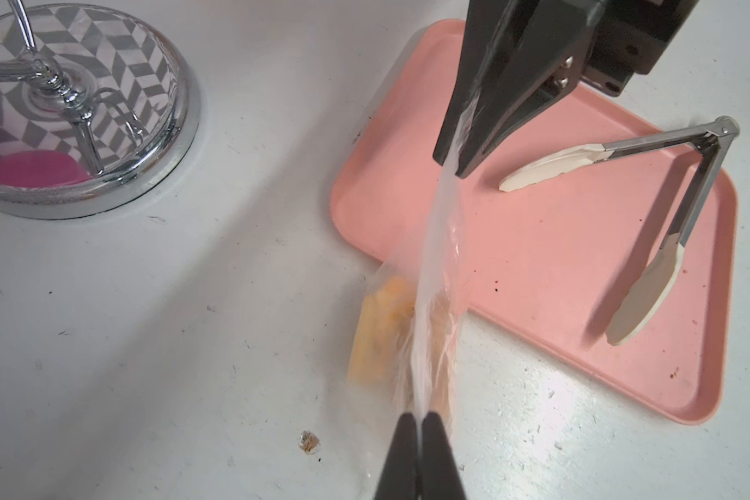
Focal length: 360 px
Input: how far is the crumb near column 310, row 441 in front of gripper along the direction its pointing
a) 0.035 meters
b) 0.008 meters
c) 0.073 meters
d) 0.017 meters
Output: c
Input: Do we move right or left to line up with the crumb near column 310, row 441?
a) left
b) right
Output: a
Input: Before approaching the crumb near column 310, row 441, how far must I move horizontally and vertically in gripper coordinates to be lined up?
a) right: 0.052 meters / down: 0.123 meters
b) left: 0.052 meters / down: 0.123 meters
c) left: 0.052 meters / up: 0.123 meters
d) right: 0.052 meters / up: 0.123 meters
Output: b
